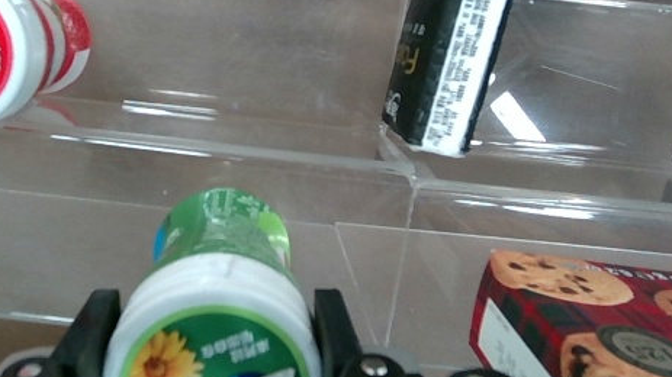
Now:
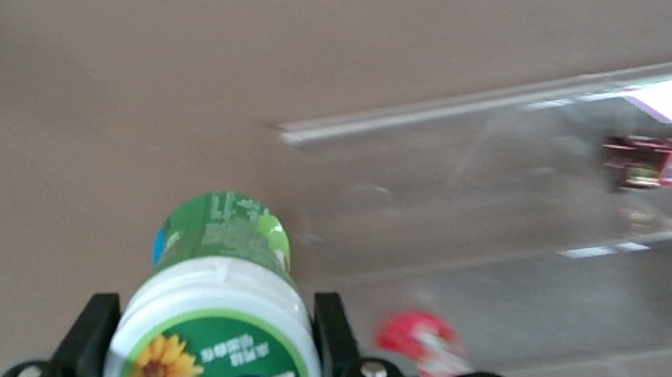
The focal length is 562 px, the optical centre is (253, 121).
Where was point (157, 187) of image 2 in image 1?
out of view
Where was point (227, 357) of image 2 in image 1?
moved
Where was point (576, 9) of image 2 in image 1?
out of view
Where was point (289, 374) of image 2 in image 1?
moved
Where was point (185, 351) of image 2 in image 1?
moved
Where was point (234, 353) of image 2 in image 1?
moved
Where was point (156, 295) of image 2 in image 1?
moved
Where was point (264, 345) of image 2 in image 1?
moved
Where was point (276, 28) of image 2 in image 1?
out of view
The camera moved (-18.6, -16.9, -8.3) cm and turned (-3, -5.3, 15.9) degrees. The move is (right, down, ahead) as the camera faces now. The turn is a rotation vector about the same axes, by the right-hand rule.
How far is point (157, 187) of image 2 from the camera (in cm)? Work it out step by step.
Same point in image 1: out of view, so can't triangulate
Estimated depth ≈ 42.9 cm
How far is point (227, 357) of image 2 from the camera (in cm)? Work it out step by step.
Same point in image 1: it moved, so can't triangulate
Estimated depth ≈ 13.0 cm
